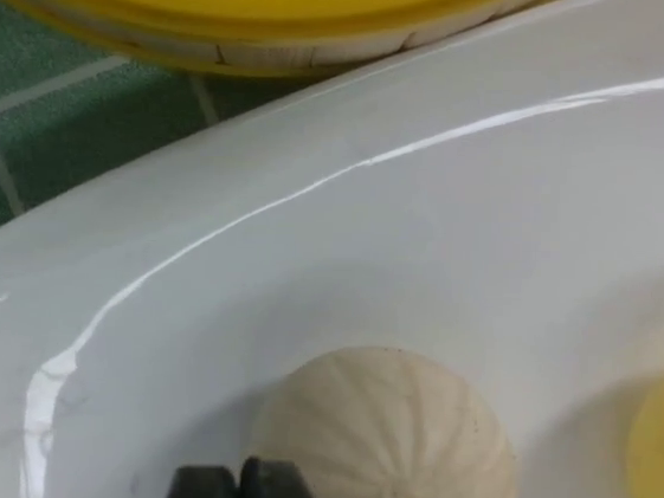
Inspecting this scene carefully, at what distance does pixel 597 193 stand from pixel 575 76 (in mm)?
26

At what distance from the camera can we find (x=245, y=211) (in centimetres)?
22.6

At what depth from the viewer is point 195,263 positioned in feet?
0.74

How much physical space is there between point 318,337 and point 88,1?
9.5 cm

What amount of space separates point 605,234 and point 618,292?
0.01 meters

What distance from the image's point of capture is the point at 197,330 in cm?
22.7

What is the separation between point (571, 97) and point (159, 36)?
0.10 meters

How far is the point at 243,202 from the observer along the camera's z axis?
22.4cm

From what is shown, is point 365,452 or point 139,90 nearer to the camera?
point 365,452

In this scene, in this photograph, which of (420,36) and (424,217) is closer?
(420,36)

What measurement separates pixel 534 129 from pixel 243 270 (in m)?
0.07

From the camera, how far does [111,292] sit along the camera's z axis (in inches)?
8.72

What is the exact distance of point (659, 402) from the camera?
219mm

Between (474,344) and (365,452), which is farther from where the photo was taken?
(474,344)

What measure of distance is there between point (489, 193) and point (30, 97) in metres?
0.10

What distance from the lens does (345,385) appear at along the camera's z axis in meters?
0.20

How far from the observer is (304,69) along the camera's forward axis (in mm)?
213

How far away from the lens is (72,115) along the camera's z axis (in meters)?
0.23

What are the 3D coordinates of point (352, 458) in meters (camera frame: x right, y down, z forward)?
(0.004, 0.038, 0.194)

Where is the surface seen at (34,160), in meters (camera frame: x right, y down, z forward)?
(-0.065, -0.020, 0.230)

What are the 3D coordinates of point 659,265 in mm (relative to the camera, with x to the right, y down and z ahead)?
(69, 4, 240)
